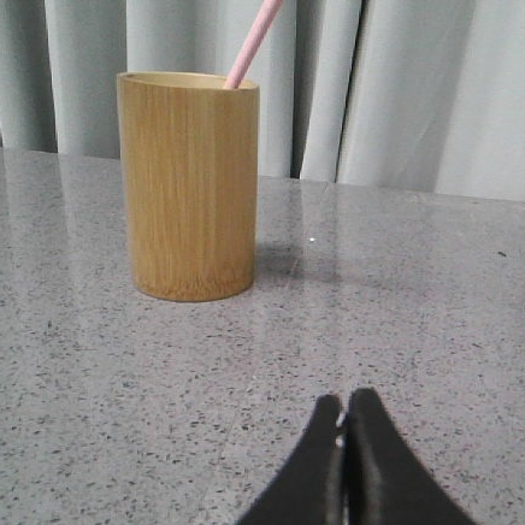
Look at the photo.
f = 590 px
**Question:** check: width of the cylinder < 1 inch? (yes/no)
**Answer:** No

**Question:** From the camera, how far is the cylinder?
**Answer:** ~13.1 inches

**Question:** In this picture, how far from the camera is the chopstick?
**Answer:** ~12.4 inches

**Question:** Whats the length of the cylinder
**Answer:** ~5.8 inches

